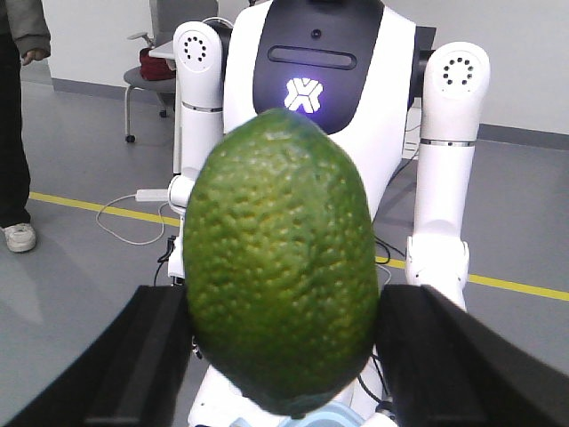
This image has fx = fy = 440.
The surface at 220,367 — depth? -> 0.12 m.
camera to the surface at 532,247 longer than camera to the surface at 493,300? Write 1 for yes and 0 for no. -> 1
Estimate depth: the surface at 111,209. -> 2.40 m.
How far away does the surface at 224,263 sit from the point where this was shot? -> 0.11 m.
